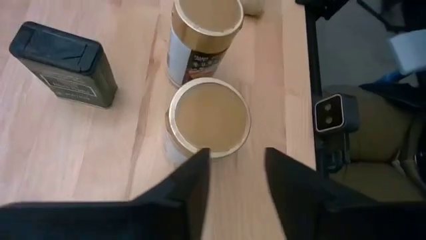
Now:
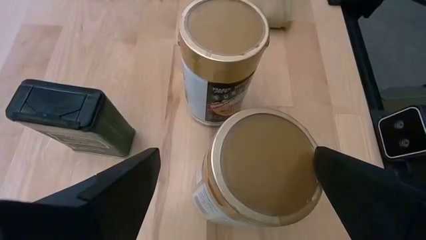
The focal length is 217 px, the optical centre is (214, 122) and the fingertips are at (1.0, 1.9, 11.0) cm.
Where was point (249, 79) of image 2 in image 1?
[223, 53]
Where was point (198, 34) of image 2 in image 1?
[187, 7]
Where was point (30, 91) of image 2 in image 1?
[33, 32]
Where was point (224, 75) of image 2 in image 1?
[204, 46]
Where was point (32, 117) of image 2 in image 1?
[35, 56]
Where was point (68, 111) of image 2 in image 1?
[70, 56]
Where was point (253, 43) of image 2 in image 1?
[230, 24]
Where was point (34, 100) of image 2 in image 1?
[38, 41]
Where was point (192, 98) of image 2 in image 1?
[174, 63]
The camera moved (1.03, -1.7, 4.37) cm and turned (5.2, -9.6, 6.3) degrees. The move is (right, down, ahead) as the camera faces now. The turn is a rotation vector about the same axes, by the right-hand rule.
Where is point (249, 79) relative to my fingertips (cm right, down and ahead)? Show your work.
In image 1: (223, 53)
Lens distortion: small
Without the rotation = (223, 53) rotated by (-5.2, 9.6, -6.3) degrees = (253, 71)
Disparity in y = 71 - 79 = -8 px, too small to triangulate
Depth by eye ≈ 16.0 cm
Right of the camera = (x - centre x) × depth / focal length = (249 - 214) × 16.0 / 217 = 2.6 cm
Down from the camera = (y - centre y) × depth / focal length = (79 - 122) × 16.0 / 217 = -3.2 cm
Offset = (right, down, depth) - fingertips = (2.6, -3.2, 16.0) - (1.0, 1.9, 11.0) = (1.6, -5.1, 5.0) cm
Would the fingertips close on that exact spot? no
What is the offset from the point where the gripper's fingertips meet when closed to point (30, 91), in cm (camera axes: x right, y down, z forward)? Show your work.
In image 1: (33, 32)
Lens distortion: small
Without the rotation = (33, 32) rotated by (-5.2, 9.6, -6.3) degrees = (85, 78)
Disparity in x = 85 - 30 = 55 px
Pixels from centre = 85 - 214 = -129 px
Depth = (focal length × move right - pixels from centre × move ahead) / disparity = (217 × 1.03 - (-129) × 4.37) / 55 = (223.51 - (-563.73)) / 55 = 787.24 / 55 = 14.3 cm
Right of the camera ≈ -12.4 cm
Down from the camera ≈ -2.1 cm
Offset = (right, down, depth) - fingertips = (-12.4, -2.1, 14.3) - (1.0, 1.9, 11.0) = (-13.4, -4.0, 3.3) cm
Would the fingertips close on that exact spot? no
